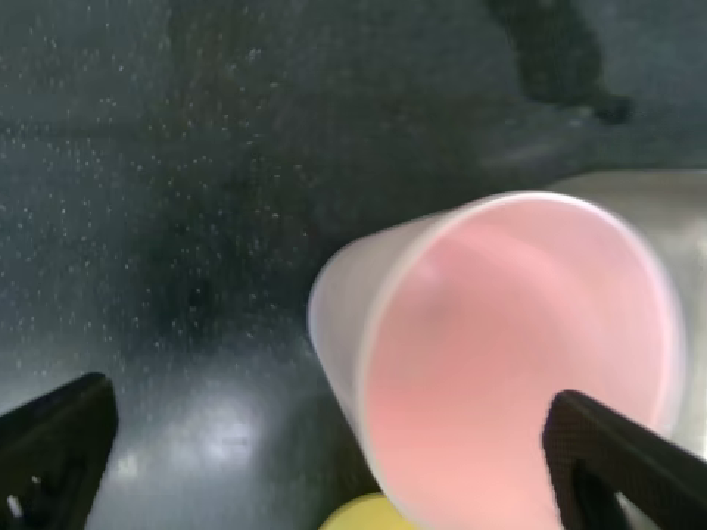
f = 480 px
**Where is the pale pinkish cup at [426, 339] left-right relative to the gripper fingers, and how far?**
40 mm right

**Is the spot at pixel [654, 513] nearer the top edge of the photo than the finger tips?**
no

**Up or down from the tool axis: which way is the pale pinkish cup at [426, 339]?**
down

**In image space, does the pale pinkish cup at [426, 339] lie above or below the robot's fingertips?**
above

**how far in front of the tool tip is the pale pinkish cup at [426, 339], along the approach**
about 83 mm

